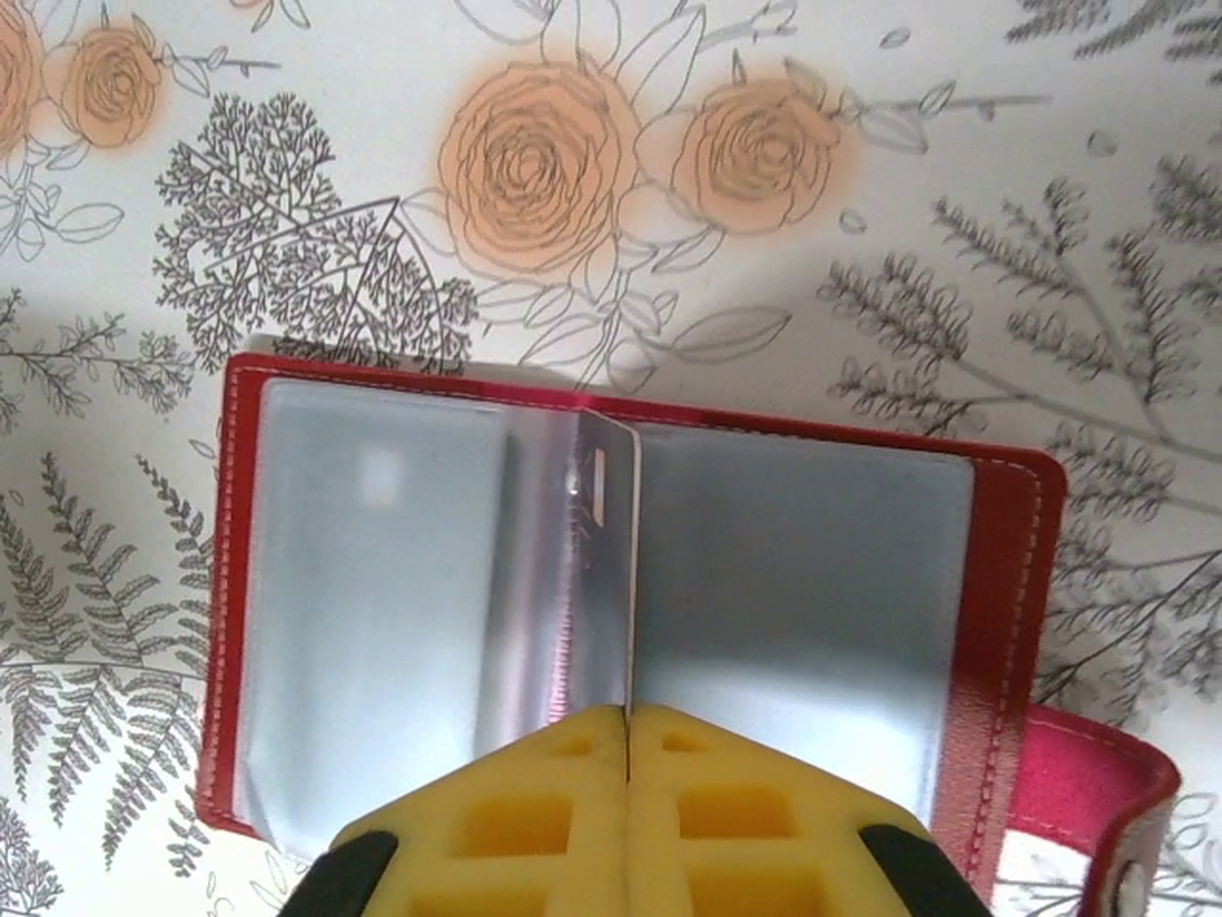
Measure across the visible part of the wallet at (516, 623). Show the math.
True size ≈ 15.5 cm
Opposite edges: (214, 601), (1033, 661)
Size in the image = √((1033 − 214)² + (661 − 601)²) = 821 px
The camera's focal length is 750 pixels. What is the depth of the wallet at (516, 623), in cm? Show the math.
Depth = focal length × true size ÷ size in the image = 750 × 15.5 ÷ 821 = 14.2 cm
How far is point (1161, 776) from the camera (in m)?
0.107
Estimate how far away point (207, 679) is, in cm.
16.0
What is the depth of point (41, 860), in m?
0.188
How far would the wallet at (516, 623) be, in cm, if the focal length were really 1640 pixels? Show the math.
Depth = focal length × true size ÷ size in the image = 1640 × 15.5 ÷ 821 = 31.0 cm
